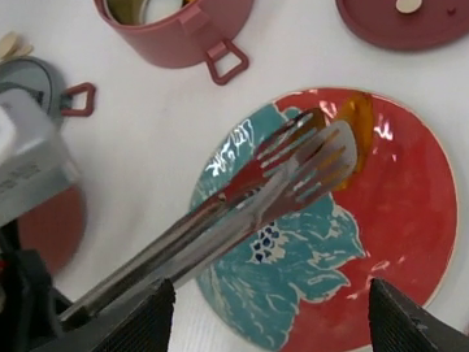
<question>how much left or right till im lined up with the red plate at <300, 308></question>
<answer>right: 2.0 cm</answer>
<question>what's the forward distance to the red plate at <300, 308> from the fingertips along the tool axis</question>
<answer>about 11.2 cm</answer>
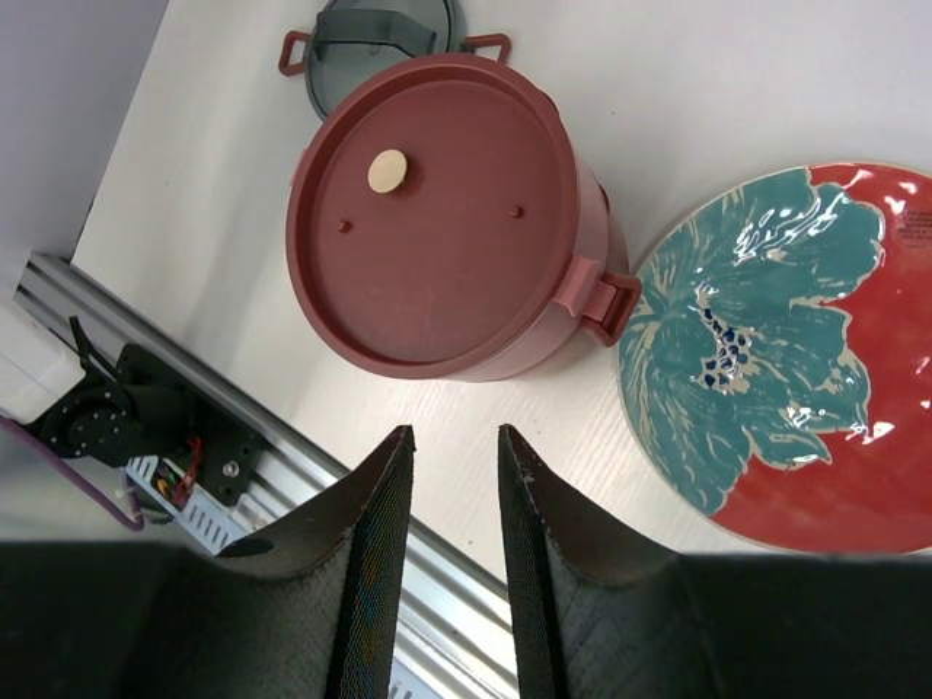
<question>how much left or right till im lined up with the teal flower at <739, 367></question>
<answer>right: 16.5 cm</answer>
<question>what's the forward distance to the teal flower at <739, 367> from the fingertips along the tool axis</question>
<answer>about 12.8 cm</answer>
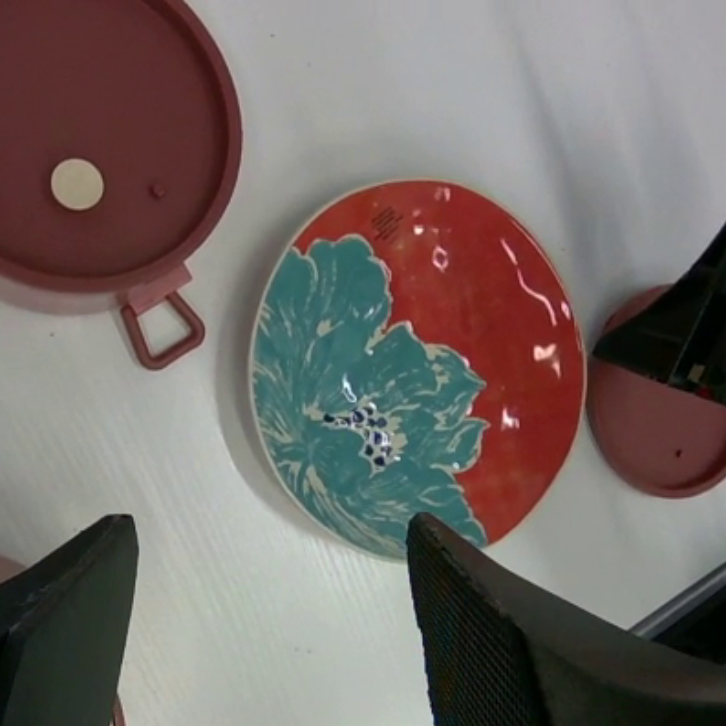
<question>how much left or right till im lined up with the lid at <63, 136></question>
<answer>left: 8.6 cm</answer>
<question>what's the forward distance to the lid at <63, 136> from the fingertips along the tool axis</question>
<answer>about 20.6 cm</answer>
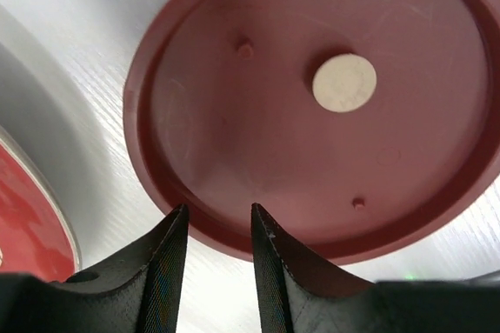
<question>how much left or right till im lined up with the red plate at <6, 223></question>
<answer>left: 10.4 cm</answer>
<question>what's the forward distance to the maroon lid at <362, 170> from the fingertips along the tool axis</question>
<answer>about 0.8 cm</answer>
